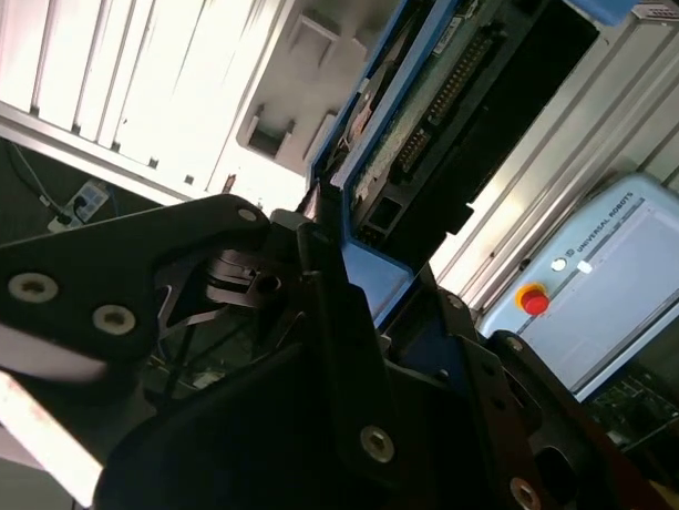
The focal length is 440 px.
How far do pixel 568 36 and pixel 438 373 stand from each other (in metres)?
0.085

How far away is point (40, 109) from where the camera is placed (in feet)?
1.404

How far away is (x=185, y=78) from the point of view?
42.0 centimetres

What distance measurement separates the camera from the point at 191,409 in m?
0.066

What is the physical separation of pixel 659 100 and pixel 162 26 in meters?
0.500

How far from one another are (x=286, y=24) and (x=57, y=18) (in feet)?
0.677

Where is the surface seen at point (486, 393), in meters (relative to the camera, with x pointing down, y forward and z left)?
(0.029, 0.091, -0.031)

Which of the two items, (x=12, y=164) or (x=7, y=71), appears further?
(x=12, y=164)

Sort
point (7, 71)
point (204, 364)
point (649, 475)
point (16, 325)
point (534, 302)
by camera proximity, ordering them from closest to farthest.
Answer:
1. point (16, 325)
2. point (7, 71)
3. point (534, 302)
4. point (204, 364)
5. point (649, 475)

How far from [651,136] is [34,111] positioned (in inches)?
25.37

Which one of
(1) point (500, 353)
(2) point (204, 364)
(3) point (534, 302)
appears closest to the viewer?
(1) point (500, 353)

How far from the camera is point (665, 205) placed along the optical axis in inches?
18.69

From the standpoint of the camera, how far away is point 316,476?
65mm

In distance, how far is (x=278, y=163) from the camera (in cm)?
46.0

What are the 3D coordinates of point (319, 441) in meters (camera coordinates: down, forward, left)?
(0.030, 0.070, 0.003)

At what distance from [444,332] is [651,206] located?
18.99 inches

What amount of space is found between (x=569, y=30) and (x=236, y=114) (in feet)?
1.264

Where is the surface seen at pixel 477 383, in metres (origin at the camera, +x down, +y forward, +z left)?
(0.027, 0.093, -0.029)

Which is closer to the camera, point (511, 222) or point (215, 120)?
point (215, 120)

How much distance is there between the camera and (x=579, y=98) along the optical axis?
0.446 m

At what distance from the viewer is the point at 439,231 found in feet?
0.418

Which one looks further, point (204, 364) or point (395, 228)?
point (204, 364)

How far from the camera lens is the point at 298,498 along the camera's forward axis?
2.41 inches
